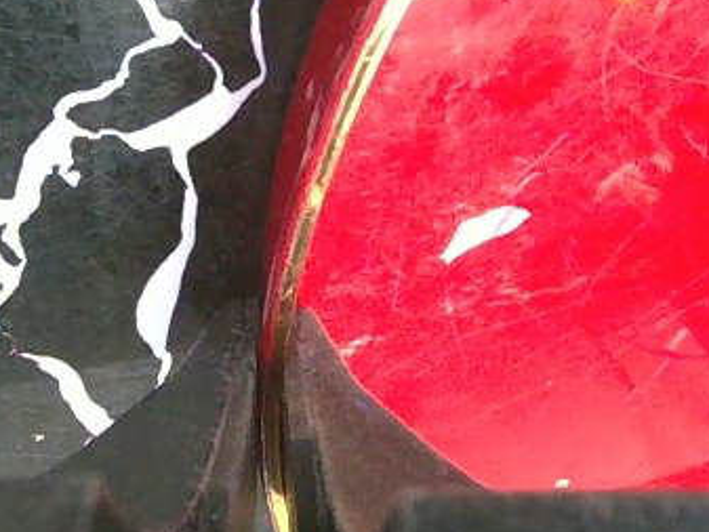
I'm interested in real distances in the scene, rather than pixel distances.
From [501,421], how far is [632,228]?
1.96 inches

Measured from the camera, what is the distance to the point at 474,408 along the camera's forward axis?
18.3cm

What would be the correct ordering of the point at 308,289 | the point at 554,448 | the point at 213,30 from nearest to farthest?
1. the point at 213,30
2. the point at 308,289
3. the point at 554,448

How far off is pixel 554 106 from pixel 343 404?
62 mm

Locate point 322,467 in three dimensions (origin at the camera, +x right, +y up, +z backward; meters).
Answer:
(-0.003, -0.018, -0.081)

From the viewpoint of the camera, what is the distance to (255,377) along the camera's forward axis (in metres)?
0.121

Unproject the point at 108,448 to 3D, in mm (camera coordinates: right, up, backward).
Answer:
(-24, -17, -86)

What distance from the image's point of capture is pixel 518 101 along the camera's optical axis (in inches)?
5.29

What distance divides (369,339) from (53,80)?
7.1 centimetres

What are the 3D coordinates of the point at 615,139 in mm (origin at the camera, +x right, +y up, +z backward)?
(41, 20, -148)

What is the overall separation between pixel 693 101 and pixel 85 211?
0.097 metres

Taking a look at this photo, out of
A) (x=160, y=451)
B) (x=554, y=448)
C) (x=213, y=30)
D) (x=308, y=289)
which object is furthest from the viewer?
(x=554, y=448)

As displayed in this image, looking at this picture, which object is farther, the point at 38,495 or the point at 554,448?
the point at 554,448

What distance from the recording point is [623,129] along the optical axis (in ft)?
0.481

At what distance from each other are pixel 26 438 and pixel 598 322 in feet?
0.352

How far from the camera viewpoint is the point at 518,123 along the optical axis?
13.7 centimetres

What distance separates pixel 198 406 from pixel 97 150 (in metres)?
0.041

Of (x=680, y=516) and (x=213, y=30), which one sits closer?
(x=680, y=516)

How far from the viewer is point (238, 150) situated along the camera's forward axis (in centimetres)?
12.7

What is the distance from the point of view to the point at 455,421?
0.600ft

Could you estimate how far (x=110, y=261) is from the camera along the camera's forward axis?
13.2cm

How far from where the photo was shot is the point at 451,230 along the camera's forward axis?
147 mm
